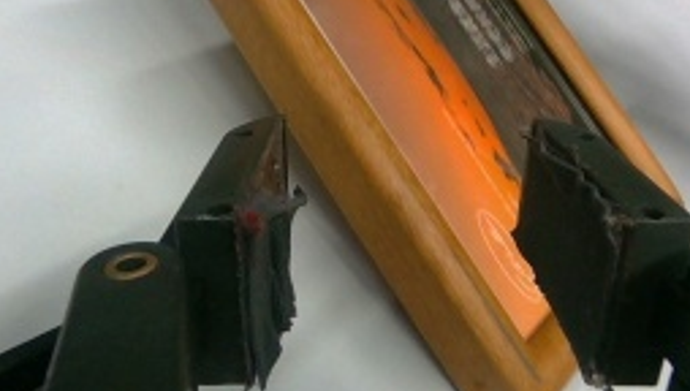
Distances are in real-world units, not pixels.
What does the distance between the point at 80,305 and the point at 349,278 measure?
11.4cm

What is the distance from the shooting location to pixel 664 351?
7.8cm

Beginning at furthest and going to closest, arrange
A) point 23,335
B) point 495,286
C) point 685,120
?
point 685,120 → point 495,286 → point 23,335

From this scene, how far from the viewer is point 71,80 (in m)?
0.177

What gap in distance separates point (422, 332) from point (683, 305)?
0.091m

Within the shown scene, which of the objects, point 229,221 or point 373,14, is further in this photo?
point 373,14

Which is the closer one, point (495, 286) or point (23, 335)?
point (23, 335)

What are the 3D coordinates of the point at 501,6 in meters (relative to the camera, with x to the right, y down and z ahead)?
(0.057, -0.068, 0.207)

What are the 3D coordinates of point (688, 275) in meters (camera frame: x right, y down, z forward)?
(0.042, 0.010, 0.072)

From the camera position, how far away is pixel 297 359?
0.155 m

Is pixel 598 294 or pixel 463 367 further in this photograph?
pixel 463 367

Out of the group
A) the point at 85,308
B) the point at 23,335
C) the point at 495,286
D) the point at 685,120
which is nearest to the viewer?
the point at 85,308

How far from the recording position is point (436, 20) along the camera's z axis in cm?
18.5

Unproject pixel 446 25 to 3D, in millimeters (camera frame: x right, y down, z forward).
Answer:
(33, -55, 187)

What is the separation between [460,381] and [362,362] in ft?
0.085

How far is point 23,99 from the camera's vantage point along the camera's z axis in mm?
168

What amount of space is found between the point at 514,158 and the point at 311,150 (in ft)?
0.217

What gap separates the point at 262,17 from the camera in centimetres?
14.9

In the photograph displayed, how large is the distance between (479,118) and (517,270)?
0.154ft

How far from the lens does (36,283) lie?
0.143 metres

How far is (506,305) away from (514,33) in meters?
0.100

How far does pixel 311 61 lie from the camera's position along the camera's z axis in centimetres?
14.7

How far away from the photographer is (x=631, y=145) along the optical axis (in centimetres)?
20.7
